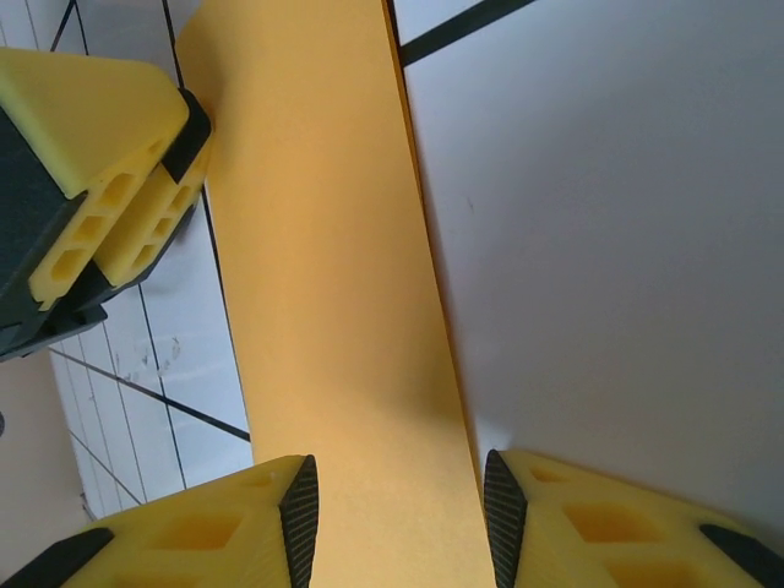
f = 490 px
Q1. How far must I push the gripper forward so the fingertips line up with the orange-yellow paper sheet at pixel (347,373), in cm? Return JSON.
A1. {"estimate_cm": 3.7}

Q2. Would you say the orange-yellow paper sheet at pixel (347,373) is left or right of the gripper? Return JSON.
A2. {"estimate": "left"}

